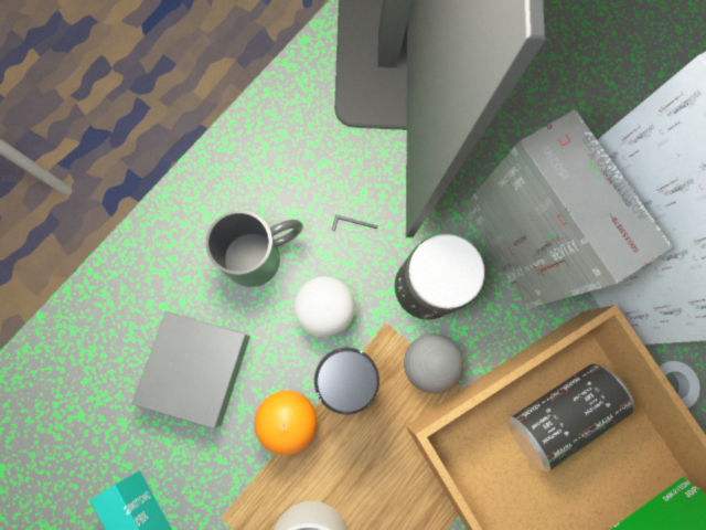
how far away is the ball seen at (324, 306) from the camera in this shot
It's 0.553m away.
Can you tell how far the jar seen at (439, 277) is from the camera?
0.514m.
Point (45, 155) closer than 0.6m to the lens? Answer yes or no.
No
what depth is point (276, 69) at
About 0.678m from the camera.
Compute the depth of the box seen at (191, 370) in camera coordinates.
It's roughly 0.563m from the lens.
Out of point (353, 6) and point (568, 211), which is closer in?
Pretty sure it's point (568, 211).
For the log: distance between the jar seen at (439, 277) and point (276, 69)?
About 0.368m apart.
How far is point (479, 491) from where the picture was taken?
0.587m or so.
